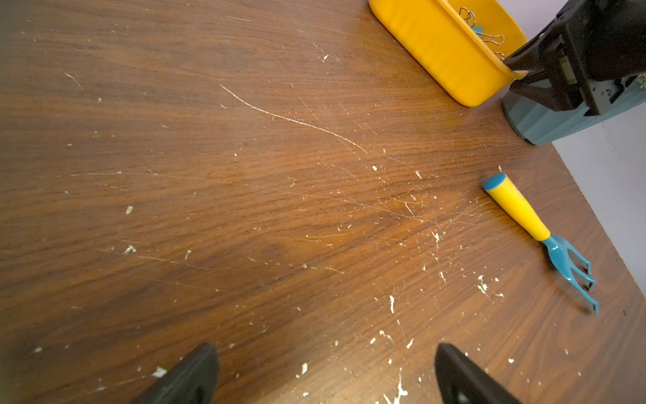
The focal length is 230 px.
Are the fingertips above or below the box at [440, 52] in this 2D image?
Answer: below
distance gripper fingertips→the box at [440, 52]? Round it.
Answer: approx. 37 centimetres
